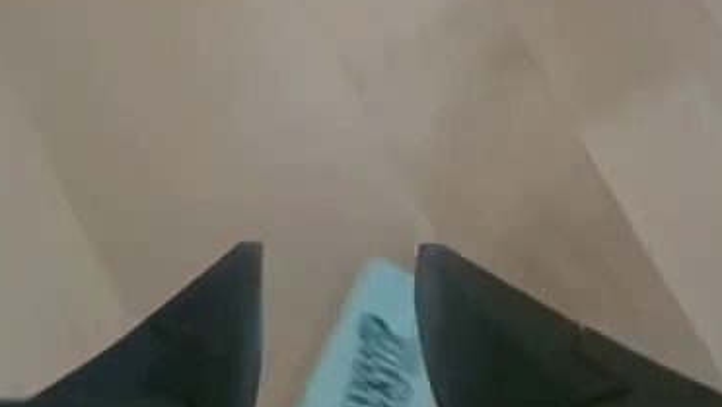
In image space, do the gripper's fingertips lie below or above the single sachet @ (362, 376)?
Above.
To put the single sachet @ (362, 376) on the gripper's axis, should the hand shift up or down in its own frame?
Down.
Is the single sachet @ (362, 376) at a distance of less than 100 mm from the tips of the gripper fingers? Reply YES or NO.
YES.
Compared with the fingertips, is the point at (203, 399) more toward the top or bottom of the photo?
Bottom.
